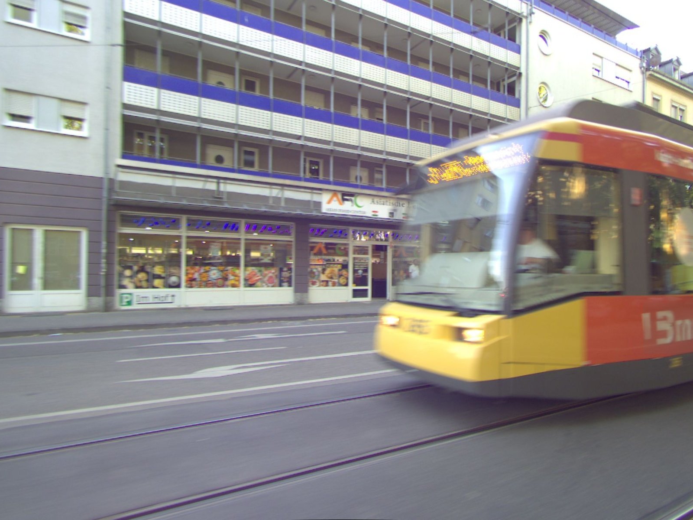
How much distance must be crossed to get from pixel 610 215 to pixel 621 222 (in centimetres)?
20

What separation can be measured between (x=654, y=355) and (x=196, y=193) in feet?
43.0

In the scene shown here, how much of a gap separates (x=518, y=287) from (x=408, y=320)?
5.08ft

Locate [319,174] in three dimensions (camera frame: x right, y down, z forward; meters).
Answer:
(-1.20, -3.62, 18.80)

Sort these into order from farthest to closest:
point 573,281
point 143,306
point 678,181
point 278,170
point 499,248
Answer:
point 278,170, point 143,306, point 499,248, point 678,181, point 573,281

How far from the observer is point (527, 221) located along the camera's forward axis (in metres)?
4.13

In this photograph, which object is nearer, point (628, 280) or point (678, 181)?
point (628, 280)

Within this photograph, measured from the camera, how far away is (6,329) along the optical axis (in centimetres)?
1031

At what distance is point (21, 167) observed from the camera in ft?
39.0

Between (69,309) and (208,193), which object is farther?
(208,193)

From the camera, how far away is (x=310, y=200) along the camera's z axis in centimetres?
1623

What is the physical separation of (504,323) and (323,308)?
11.5 m

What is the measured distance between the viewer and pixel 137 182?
43.8 feet

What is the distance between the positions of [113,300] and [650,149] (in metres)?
13.7

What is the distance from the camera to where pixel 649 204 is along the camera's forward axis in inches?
183

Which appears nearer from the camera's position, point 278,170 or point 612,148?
point 612,148

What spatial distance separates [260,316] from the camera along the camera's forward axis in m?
13.4

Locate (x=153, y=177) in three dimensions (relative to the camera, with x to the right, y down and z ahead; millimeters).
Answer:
(-6146, -2518, 13596)

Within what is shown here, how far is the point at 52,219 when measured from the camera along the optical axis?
12.3m

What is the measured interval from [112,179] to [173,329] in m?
4.92

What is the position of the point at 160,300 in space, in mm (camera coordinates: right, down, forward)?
(-6026, 1244, 13767)

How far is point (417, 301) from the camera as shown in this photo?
5.37m

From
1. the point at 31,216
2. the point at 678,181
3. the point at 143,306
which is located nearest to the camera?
the point at 678,181
